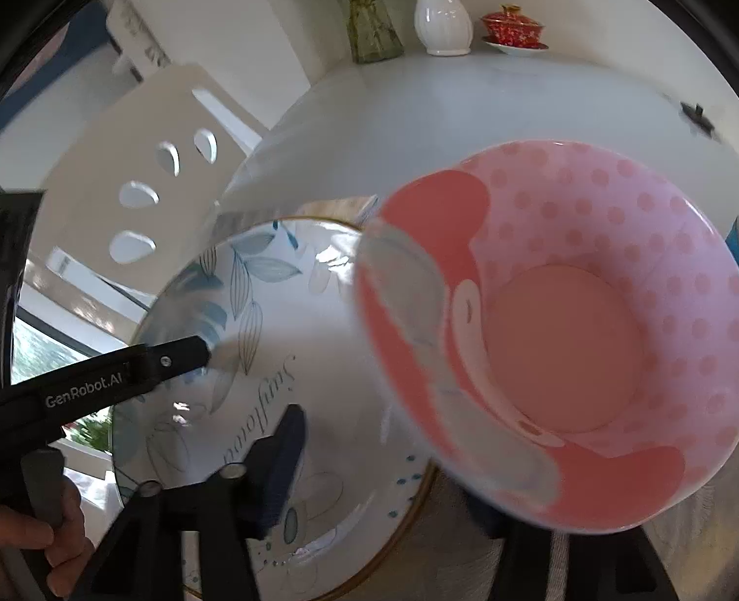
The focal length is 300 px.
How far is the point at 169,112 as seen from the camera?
0.291 m

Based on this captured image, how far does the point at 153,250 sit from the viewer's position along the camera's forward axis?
0.297m

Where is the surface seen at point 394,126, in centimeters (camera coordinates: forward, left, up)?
(26.7, -2.5, 17.5)

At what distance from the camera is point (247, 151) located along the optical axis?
40.1 cm

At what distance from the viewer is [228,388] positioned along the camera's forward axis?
0.160 m

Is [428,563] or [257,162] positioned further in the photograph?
[257,162]

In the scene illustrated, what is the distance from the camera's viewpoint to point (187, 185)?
13.15 inches

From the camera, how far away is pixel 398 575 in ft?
0.295

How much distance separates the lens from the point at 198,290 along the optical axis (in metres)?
0.185

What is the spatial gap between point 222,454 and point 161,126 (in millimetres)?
409

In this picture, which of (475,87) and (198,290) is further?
(475,87)

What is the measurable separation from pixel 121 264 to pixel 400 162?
0.319 metres

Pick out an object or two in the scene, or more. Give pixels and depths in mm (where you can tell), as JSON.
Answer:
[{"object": "pink bowl", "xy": [567, 340]}, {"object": "plate", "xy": [278, 360], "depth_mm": 160}, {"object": "white table", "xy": [464, 100], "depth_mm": 275}]

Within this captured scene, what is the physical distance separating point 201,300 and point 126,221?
0.216 metres

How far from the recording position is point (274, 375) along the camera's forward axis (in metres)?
0.156

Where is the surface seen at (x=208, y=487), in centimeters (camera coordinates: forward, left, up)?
(6.1, 4.4, -4.8)

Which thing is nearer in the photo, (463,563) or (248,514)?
(248,514)

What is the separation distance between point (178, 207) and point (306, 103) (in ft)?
0.778
